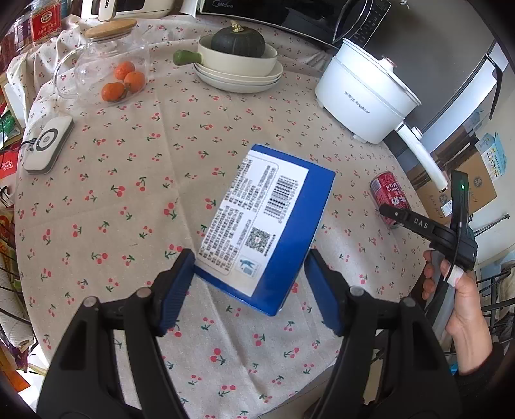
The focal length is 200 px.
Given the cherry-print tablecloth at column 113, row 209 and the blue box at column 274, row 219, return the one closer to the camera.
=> the blue box
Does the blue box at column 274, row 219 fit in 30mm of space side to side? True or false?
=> false
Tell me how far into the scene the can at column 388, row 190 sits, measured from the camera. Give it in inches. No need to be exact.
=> 11in
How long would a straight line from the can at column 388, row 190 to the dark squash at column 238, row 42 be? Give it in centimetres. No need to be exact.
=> 35cm
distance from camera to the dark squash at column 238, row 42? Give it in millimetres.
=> 251mm
